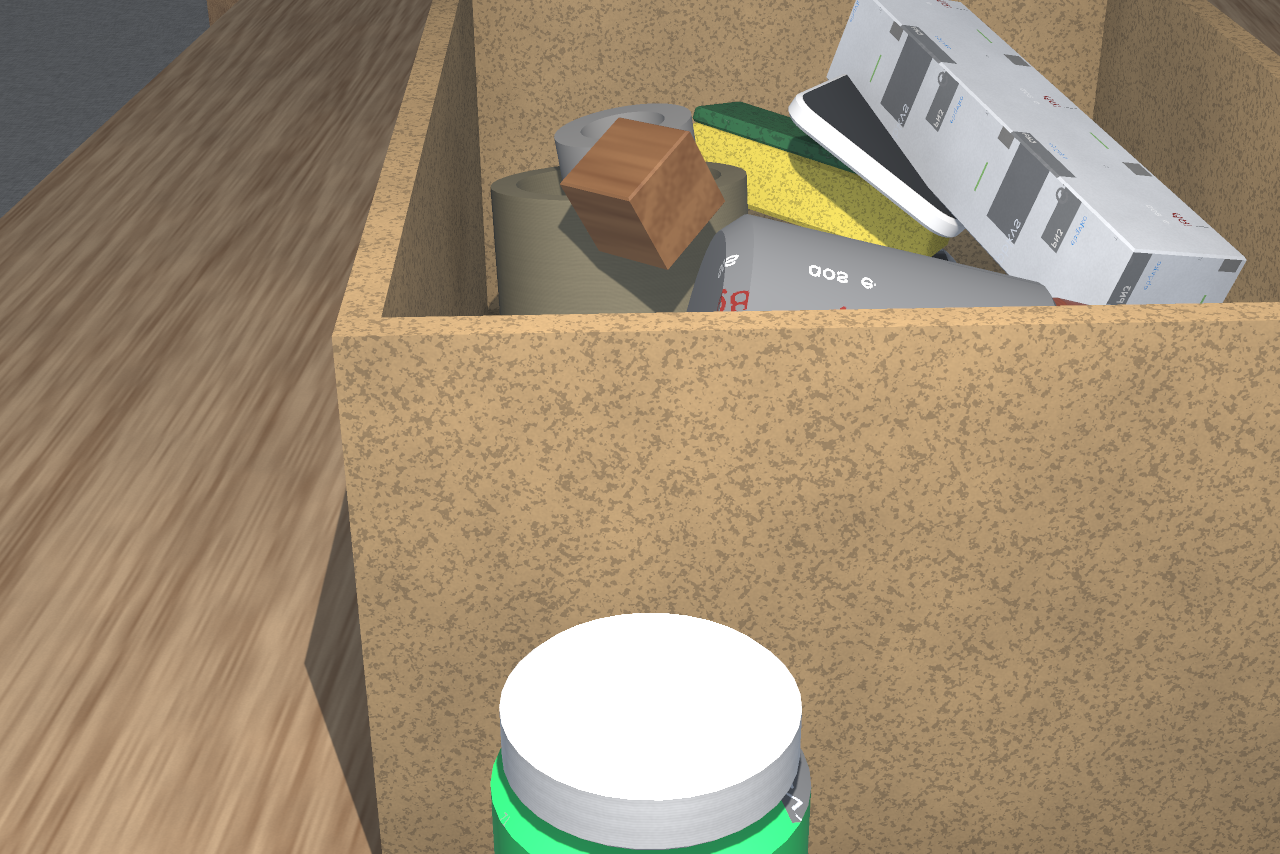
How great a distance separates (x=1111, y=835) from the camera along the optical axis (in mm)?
473

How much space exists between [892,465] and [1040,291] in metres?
0.091

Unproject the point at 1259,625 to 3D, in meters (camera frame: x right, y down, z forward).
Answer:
(0.159, 0.051, 0.441)

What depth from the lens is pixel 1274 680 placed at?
450mm

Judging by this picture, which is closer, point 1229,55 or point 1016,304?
point 1016,304

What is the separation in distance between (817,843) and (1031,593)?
95 mm

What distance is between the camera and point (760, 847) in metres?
0.311

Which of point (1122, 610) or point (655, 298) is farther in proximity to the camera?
point (655, 298)

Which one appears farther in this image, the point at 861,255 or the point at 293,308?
the point at 293,308

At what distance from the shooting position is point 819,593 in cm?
43.2

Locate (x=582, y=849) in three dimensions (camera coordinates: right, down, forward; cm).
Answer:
(-1.0, 7.6, 30.7)

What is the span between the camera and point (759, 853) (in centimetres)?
31.0

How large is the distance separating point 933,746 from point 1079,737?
0.128 ft

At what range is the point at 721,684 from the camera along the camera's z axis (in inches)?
12.72

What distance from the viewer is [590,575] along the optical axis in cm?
42.8

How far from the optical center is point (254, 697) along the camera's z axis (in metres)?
0.554

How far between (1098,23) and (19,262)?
1.782ft
